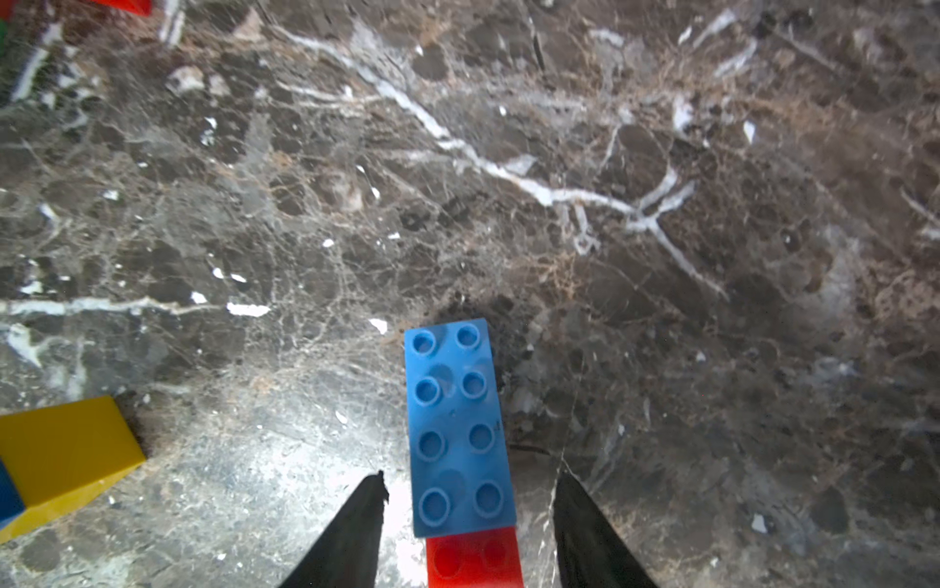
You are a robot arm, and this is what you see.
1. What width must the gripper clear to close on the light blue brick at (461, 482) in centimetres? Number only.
3.0
